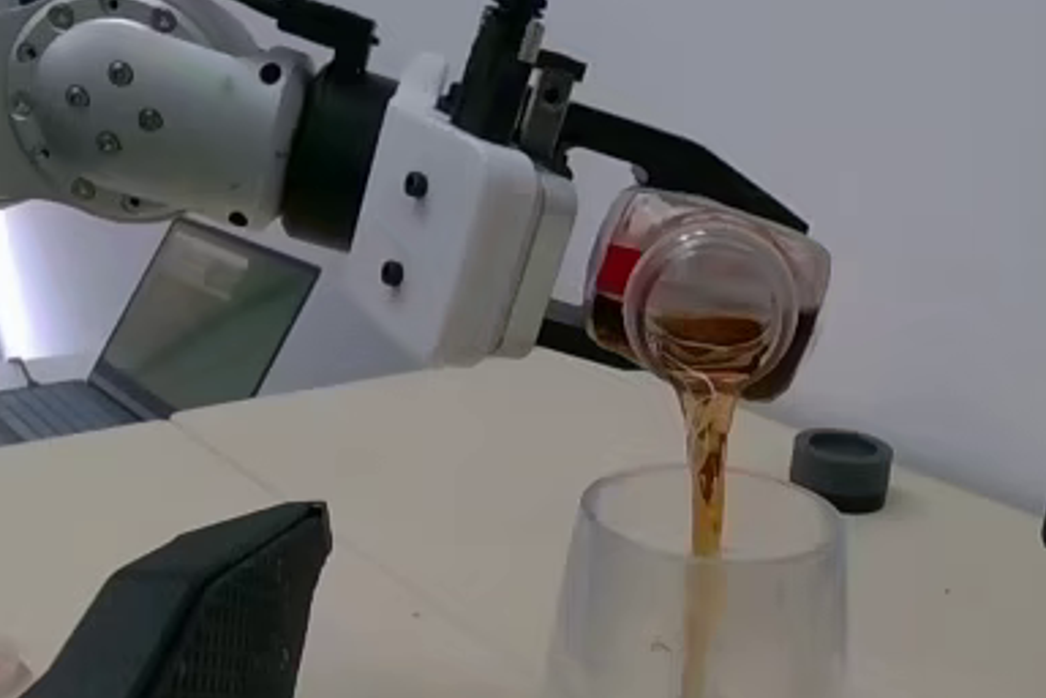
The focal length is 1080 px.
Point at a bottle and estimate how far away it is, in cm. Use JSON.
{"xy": [709, 295], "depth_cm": 21.9}
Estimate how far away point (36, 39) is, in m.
0.254
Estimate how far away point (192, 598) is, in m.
0.073
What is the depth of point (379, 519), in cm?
59.7
